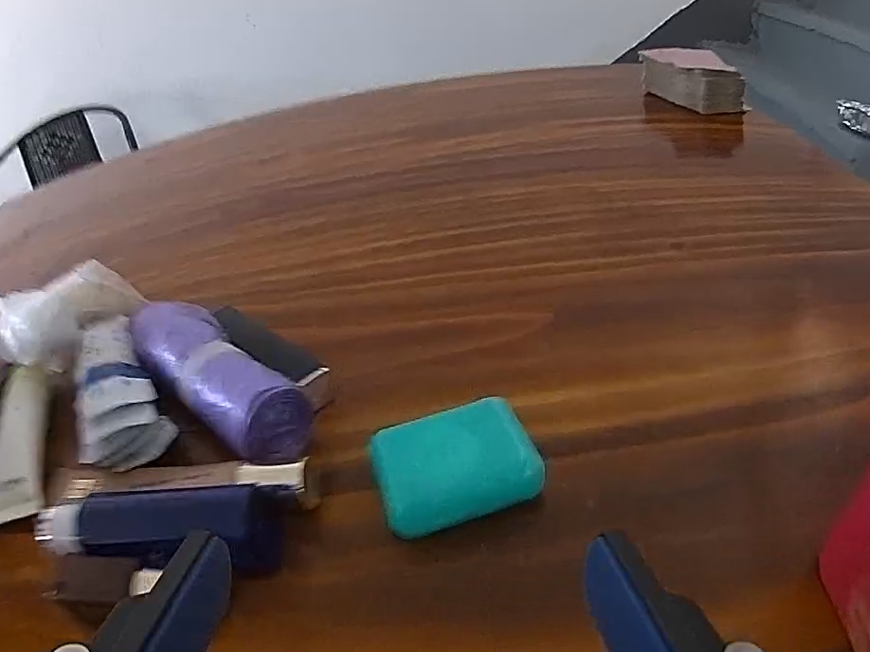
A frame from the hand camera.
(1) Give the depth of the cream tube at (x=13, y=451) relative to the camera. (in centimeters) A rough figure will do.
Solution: about 22 cm
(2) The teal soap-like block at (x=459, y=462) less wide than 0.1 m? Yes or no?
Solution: yes
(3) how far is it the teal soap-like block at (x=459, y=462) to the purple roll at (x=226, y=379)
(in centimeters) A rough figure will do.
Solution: about 9 cm
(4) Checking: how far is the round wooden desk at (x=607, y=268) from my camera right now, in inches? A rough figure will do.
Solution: about 11 in
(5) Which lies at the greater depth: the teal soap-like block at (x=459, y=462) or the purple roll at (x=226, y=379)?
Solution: the purple roll
